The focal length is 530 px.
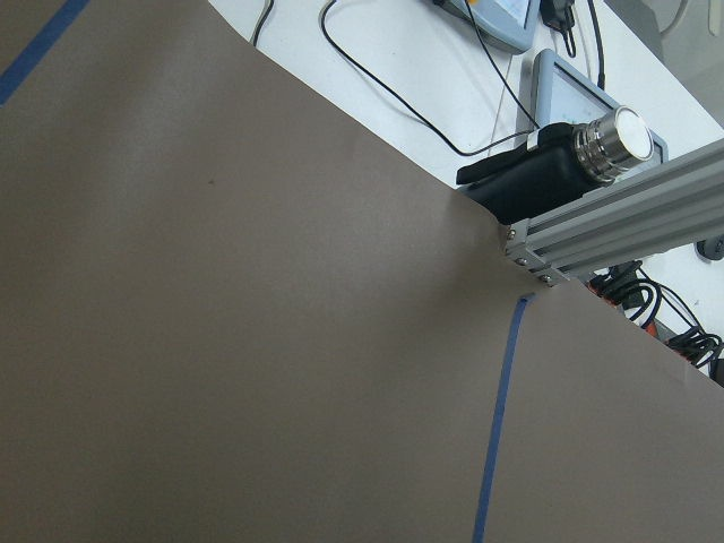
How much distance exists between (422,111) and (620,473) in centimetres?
43.8

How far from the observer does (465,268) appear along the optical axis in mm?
447

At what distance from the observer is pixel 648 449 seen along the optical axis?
520 millimetres

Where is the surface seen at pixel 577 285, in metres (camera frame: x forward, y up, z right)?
(0.524, -0.011, 0.214)

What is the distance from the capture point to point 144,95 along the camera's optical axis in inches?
13.11

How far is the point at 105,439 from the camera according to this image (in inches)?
10.80

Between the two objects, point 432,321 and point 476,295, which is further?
point 476,295

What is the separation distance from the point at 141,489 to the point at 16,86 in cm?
23.3

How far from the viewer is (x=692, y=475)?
21.64 inches

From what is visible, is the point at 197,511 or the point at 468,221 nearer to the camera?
the point at 197,511

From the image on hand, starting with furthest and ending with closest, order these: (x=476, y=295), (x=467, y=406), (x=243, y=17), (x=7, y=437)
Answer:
1. (x=243, y=17)
2. (x=476, y=295)
3. (x=467, y=406)
4. (x=7, y=437)

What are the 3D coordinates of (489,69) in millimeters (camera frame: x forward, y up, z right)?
(721, 281, 174)

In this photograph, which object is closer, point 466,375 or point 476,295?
point 466,375

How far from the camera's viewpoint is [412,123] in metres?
0.615

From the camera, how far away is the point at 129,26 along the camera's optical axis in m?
0.339

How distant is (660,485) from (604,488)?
9.1cm

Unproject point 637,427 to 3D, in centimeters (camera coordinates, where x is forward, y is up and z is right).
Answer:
(52.0, -15.1, 27.2)

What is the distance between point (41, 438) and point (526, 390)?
35.4 centimetres

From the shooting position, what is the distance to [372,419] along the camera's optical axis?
362 mm

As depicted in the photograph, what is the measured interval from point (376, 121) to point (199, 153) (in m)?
0.285

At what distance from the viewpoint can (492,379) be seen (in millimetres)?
432

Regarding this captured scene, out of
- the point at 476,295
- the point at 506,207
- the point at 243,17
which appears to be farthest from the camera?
the point at 243,17

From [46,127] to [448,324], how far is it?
303mm
